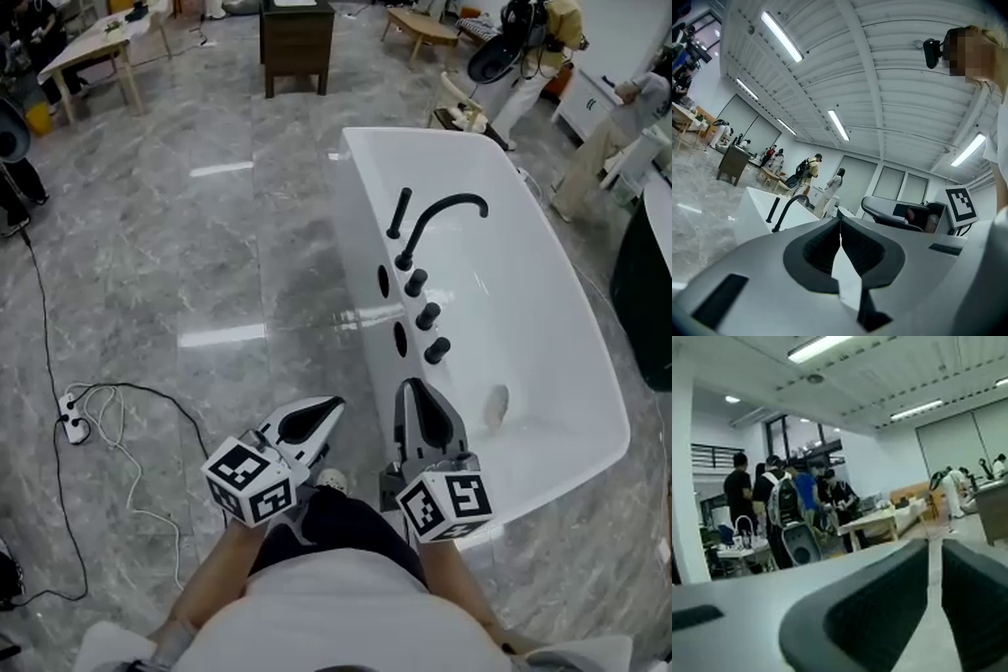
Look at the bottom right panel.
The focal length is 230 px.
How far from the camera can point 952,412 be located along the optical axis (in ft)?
13.739

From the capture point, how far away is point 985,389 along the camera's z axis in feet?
12.089

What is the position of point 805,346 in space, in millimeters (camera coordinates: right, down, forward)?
(-447, -1510, 2089)

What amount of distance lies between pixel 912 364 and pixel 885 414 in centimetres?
134.5

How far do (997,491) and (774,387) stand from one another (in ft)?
11.397

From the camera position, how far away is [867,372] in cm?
331.6

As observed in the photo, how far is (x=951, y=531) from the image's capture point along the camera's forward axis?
3952mm

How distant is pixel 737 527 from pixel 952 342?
3815mm

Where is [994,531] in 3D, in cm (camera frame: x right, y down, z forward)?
(153.0, 38.3, 213.7)

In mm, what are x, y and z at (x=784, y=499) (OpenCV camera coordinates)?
(-523, -34, 2377)

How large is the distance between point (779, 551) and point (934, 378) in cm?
385.2

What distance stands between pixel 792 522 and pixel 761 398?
205.6 centimetres

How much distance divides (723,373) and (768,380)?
661 millimetres

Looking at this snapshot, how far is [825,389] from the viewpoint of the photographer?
3.752 meters

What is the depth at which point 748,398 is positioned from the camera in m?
3.278

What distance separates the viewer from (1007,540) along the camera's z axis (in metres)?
2.406

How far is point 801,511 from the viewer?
8.209 ft

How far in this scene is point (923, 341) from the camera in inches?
89.56
